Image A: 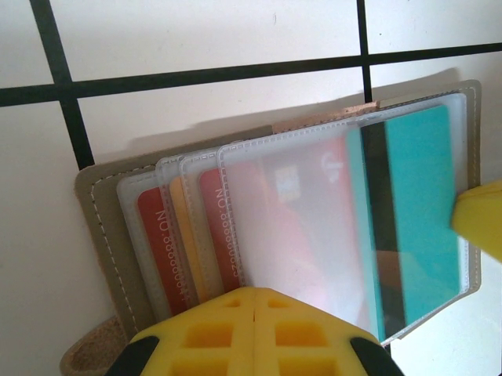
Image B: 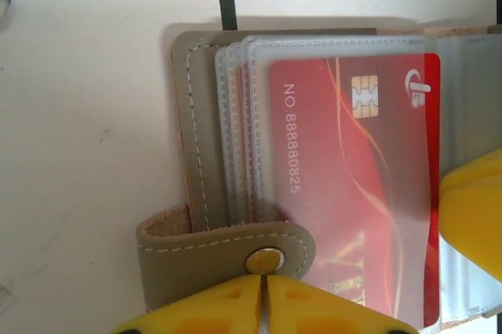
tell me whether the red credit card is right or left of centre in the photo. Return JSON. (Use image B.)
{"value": "right"}

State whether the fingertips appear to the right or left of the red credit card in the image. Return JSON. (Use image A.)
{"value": "right"}

